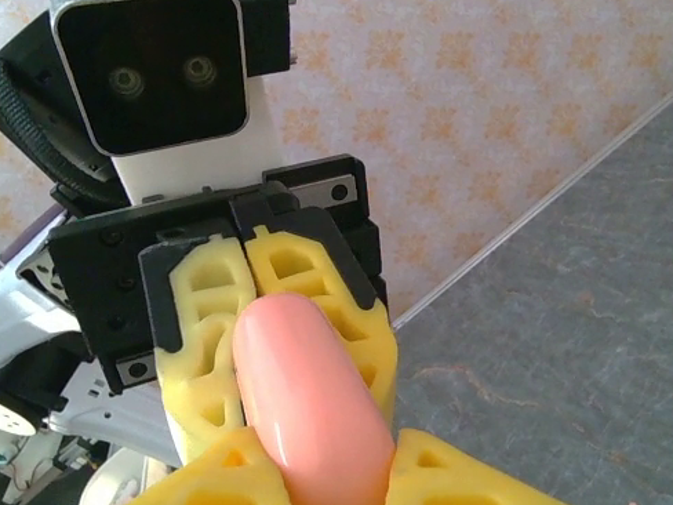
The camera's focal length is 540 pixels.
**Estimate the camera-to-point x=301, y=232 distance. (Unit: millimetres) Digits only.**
149

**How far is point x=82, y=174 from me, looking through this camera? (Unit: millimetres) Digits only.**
224

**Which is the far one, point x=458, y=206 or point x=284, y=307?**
point x=458, y=206

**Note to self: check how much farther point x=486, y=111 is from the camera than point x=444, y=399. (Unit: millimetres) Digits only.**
128

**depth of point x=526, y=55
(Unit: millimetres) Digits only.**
718

